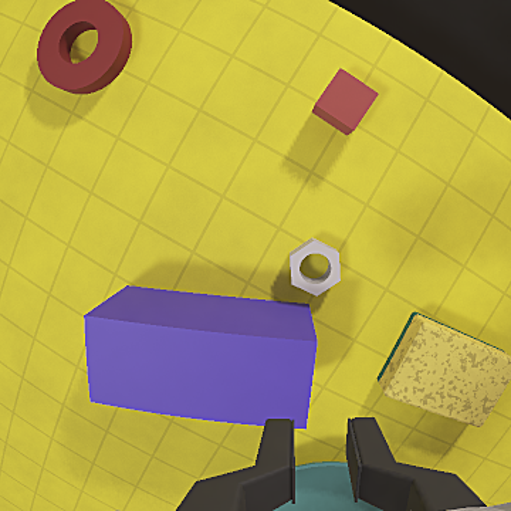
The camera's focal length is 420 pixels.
To center on the block near [344, 102], the arm must translate right.
The side-to-side move that centers the gripper on the roll of tape near [66, 36] is 17.3cm left.
In the pointing direction, the distance still to close between the jaws and the block near [344, 102] is 12.6cm.
Relative to where the jaws point in the wrist view, the block near [344, 102] is 14.0cm up.
Distance from the claw tips to the nut near [321, 280] is estimated at 14.6cm.
